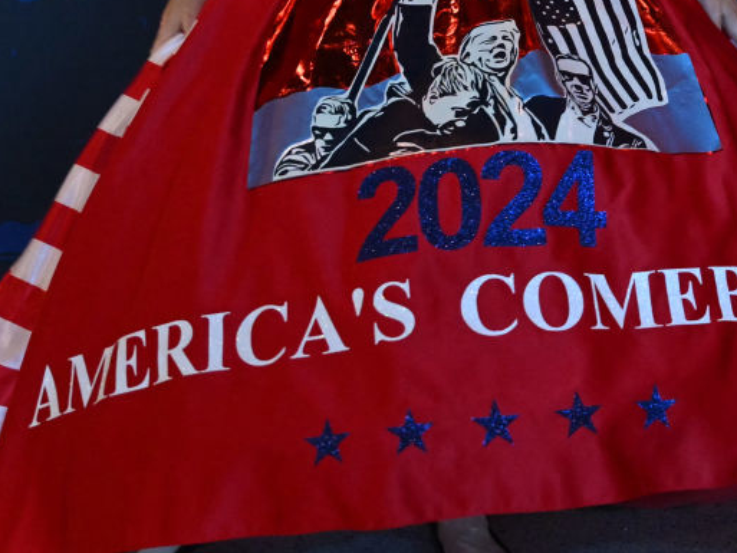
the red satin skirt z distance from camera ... 8.1 feet
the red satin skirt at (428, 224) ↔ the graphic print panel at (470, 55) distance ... 0.8 feet
